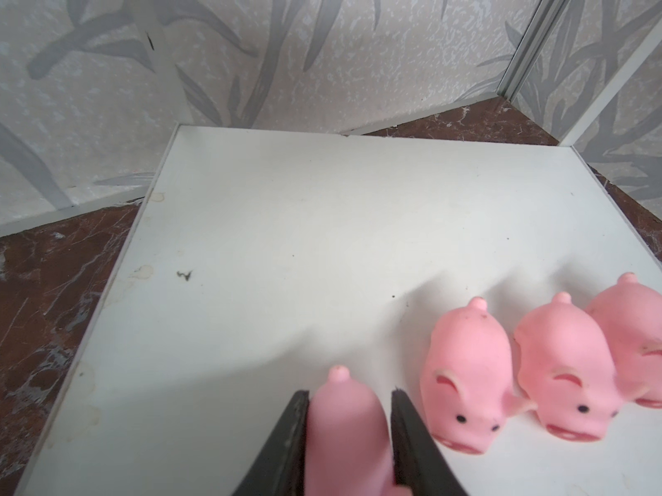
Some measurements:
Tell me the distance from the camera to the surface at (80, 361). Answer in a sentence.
Looking through the camera, the surface at (80, 361) is about 0.114 m away.
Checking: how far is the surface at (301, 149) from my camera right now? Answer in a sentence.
Seen from the camera, the surface at (301, 149) lies at a depth of 0.185 m.
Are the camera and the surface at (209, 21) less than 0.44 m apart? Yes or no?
yes
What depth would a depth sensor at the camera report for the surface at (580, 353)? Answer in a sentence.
The z-distance from the camera to the surface at (580, 353) is 0.098 m.
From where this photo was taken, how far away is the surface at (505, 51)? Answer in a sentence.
Seen from the camera, the surface at (505, 51) lies at a depth of 0.535 m.
